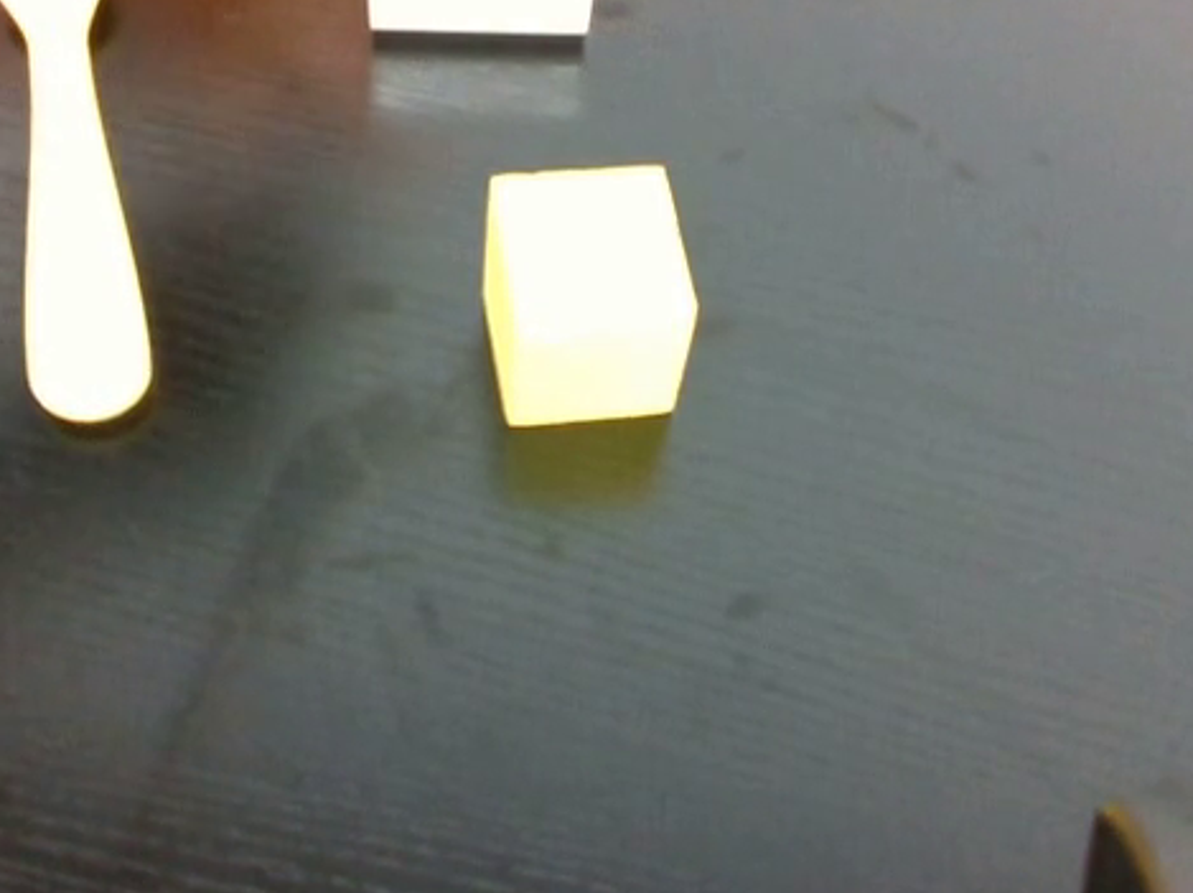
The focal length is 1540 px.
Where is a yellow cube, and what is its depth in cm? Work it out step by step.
Position in the image: (586, 281)
Edges: (582, 171), (597, 418)
Apparent span = sqrt((597 - 582)^2 + (418 - 171)^2) = 247 px
Physical span ≈ 5.0 cm
Distance from the camera = focal length * physical span / apparent span = 1540 * 5.0 / 247 = 31.2 cm
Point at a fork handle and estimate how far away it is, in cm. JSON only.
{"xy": [90, 370], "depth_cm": 30.2}
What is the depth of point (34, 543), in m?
0.29
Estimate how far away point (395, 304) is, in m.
0.33
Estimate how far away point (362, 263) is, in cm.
33.5
